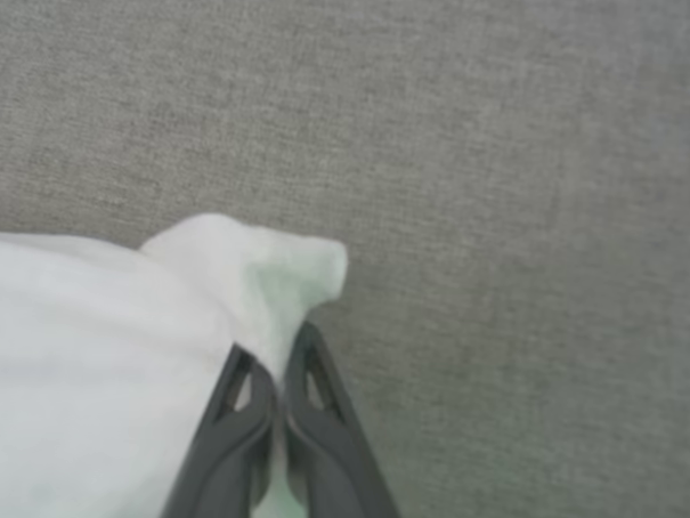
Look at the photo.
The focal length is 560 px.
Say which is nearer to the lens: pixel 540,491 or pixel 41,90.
Pixel 540,491 is nearer the lens.
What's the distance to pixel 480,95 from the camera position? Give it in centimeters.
16 cm or so.
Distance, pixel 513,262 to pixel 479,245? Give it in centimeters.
Around 1 cm.
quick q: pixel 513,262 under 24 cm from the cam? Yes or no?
Yes.
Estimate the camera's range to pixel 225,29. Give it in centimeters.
Around 16 cm.
